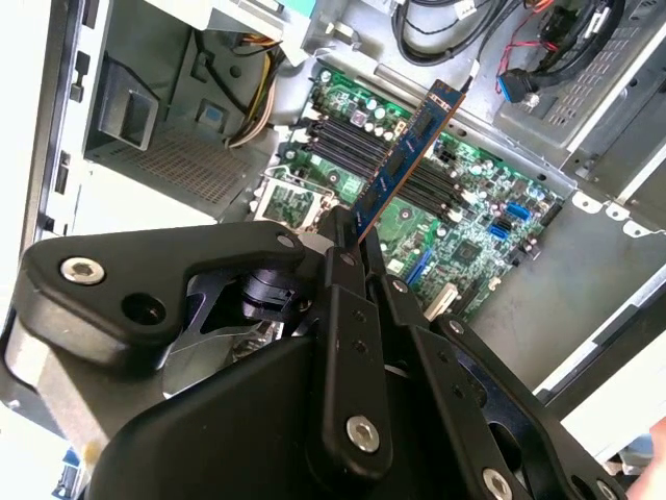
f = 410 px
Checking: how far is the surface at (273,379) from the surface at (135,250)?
The estimated distance from the surface at (135,250) to the surface at (273,379) is 37 millimeters.
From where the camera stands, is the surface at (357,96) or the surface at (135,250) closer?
Of the surface at (357,96) and the surface at (135,250), the shallower in depth is the surface at (135,250).
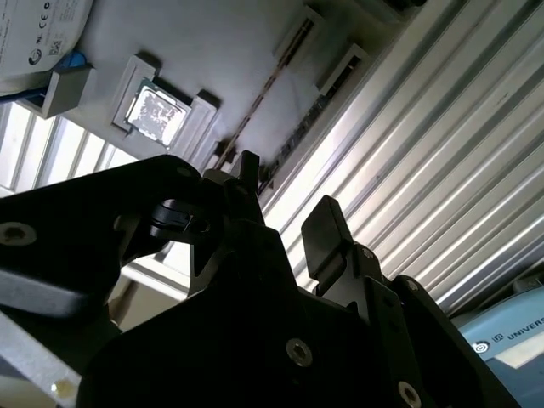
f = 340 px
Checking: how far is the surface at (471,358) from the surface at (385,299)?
The estimated distance from the surface at (385,299) to the surface at (471,358) is 25 millimeters.
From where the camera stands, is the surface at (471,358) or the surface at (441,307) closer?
Of the surface at (471,358) and the surface at (441,307), the shallower in depth is the surface at (471,358).
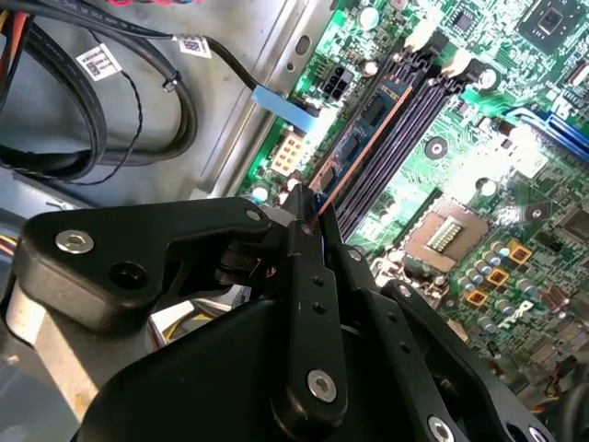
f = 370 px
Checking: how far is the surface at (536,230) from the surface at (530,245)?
The estimated distance from the surface at (530,245) to the surface at (536,230) is 10 millimeters.
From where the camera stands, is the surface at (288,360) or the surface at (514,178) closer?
Of the surface at (288,360) and the surface at (514,178), the shallower in depth is the surface at (288,360).
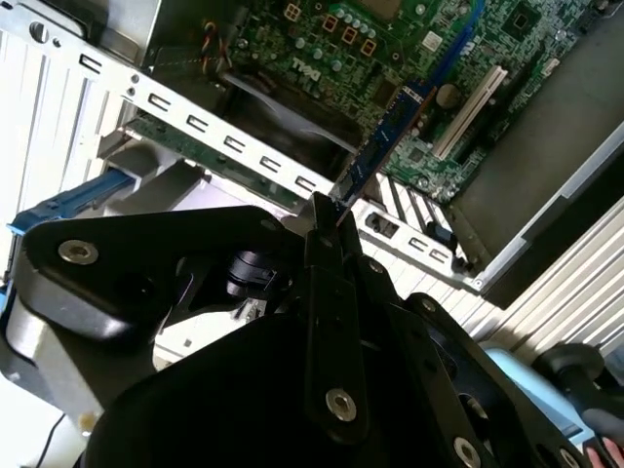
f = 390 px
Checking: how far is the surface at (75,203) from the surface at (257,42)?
The estimated distance from the surface at (257,42) to the surface at (75,203) is 198 millimeters.
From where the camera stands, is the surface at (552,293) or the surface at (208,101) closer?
Of the surface at (552,293) and the surface at (208,101), the shallower in depth is the surface at (208,101).
